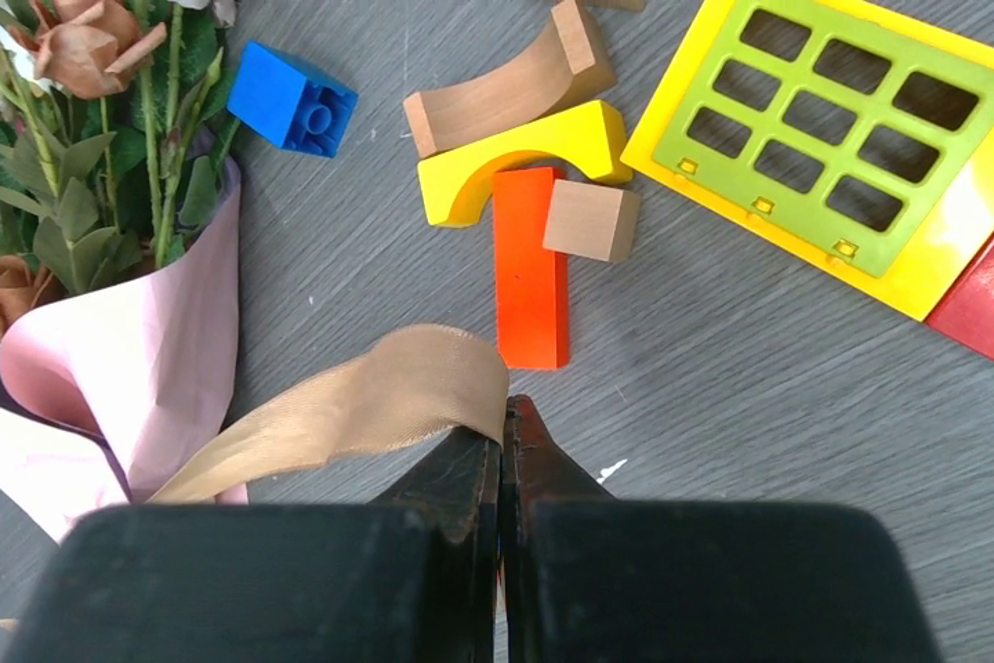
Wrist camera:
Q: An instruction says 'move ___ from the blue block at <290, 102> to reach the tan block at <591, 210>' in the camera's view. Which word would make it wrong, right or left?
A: left
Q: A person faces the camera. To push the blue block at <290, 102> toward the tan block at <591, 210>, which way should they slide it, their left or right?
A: left
